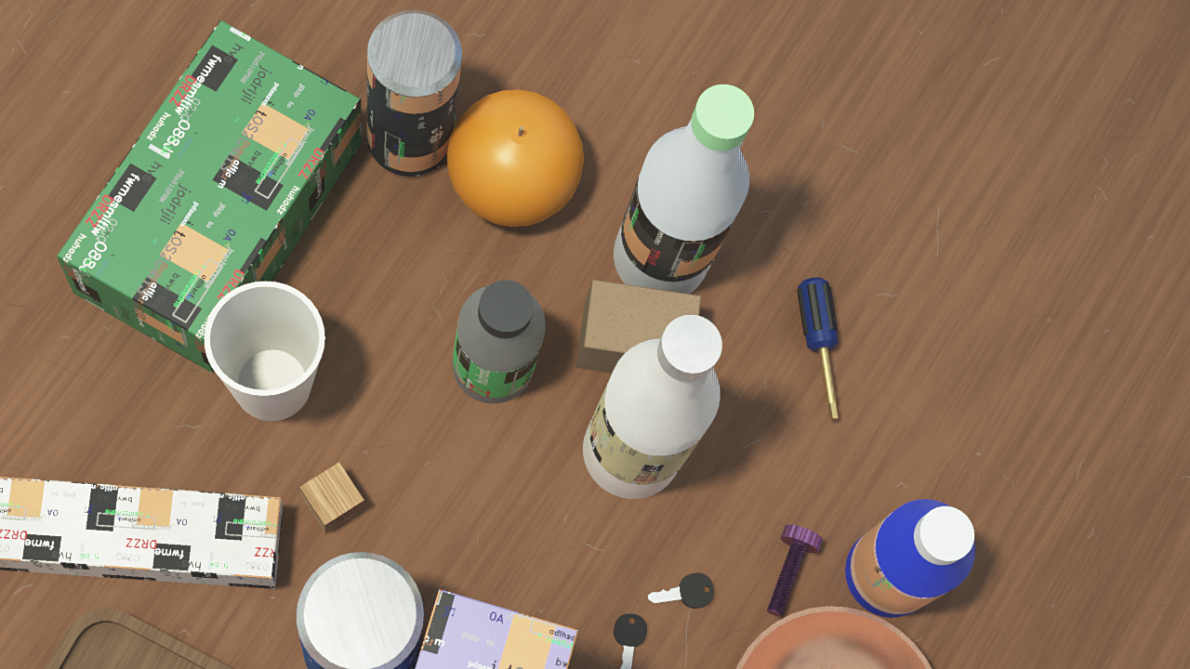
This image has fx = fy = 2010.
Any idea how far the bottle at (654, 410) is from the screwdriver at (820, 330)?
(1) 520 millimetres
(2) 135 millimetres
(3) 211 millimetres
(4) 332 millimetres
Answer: 3
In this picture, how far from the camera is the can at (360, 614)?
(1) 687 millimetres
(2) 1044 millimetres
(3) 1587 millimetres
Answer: 2
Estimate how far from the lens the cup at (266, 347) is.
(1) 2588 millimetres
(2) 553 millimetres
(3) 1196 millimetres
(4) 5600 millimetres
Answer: 3
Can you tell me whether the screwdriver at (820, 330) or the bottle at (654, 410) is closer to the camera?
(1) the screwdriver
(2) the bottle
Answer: 2
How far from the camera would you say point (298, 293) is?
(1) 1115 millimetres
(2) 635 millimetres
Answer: 1
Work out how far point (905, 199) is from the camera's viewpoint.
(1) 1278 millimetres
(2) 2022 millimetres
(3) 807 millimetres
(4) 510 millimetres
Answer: 1
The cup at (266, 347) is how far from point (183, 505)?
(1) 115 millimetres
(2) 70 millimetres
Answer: 1
